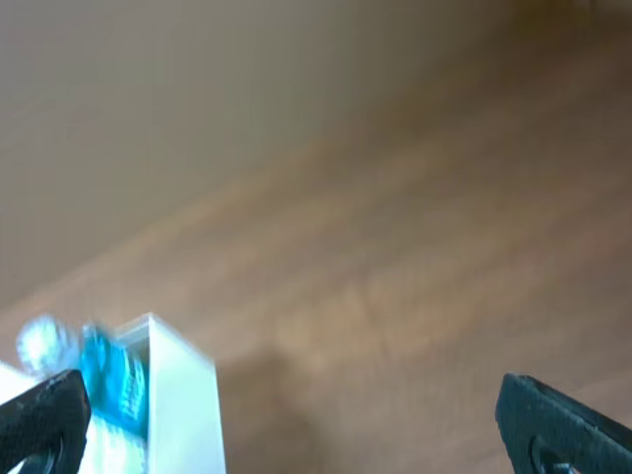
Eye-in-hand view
Query: Operator question: is the blue mouthwash bottle to the gripper's left in this view? (yes/no)
Result: Yes.
Query: Suppose you drive the end effector forward by 0.26 m. Would you still come up short of the blue mouthwash bottle? (yes/no)
Result: No.
